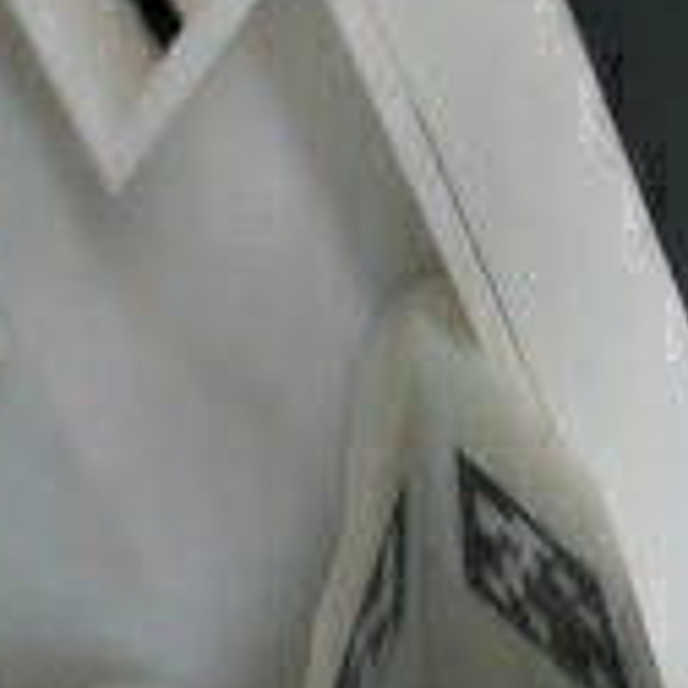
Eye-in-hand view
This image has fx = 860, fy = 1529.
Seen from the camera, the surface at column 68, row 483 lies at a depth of 15.6 cm.
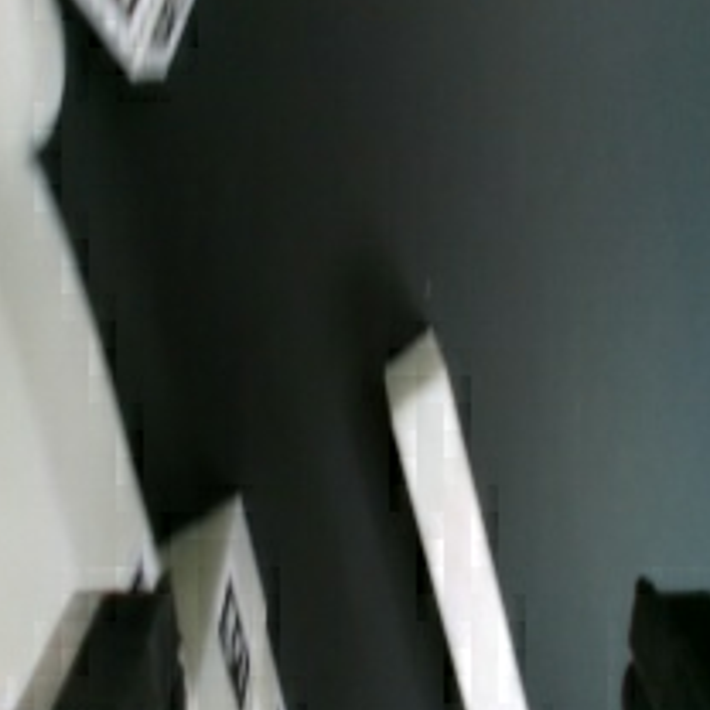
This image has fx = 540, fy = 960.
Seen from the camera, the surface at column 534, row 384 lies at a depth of 21.5 cm.
